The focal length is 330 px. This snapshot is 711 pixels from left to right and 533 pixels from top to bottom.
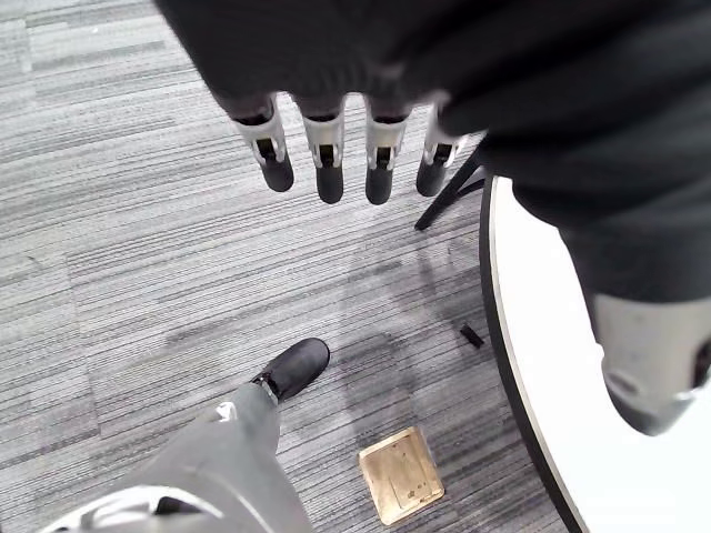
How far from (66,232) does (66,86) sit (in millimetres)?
300

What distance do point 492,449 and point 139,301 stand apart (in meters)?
0.621

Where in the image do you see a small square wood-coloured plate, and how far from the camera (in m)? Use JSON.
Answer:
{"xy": [401, 475], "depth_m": 0.523}

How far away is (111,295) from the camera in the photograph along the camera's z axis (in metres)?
0.541

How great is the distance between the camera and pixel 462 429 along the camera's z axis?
1.812ft

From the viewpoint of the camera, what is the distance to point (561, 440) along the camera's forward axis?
0.221 metres

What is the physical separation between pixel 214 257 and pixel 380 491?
464mm

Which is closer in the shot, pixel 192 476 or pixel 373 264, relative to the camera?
pixel 192 476

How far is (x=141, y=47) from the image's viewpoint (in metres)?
0.675

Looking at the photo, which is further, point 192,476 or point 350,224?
point 350,224

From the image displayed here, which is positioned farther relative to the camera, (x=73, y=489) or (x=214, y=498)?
(x=73, y=489)

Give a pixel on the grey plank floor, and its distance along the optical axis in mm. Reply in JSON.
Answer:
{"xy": [133, 254], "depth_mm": 561}

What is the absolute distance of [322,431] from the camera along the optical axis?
1.729ft

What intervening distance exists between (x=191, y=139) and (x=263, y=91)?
67.2 cm

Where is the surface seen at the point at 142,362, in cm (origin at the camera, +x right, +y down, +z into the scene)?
(-34.5, 13.3, 52.3)

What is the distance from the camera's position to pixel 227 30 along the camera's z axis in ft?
0.172

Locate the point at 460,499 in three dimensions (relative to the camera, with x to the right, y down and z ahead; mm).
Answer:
(149, 346, 525)

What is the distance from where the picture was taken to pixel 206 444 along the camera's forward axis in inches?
8.31

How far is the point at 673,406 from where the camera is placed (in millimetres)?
73
